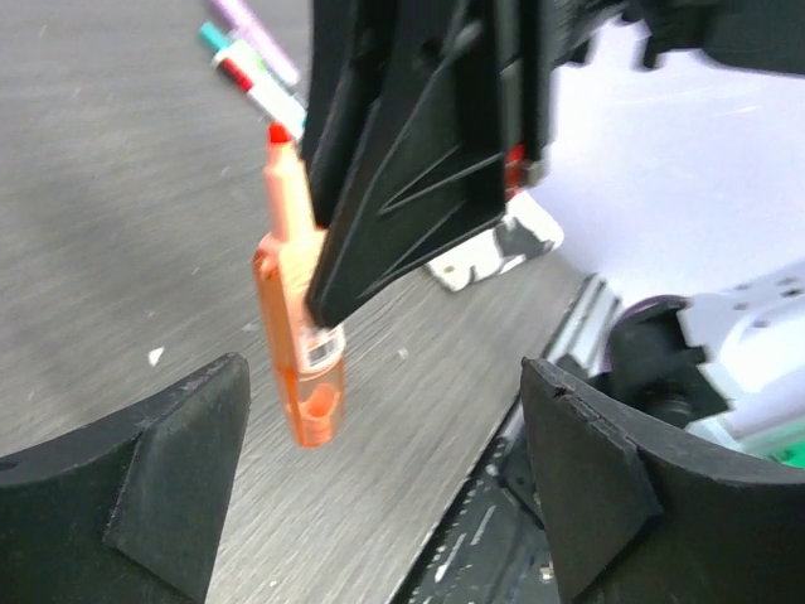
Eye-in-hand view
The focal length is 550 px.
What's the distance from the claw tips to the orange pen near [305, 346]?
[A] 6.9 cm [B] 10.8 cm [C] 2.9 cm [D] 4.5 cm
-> C
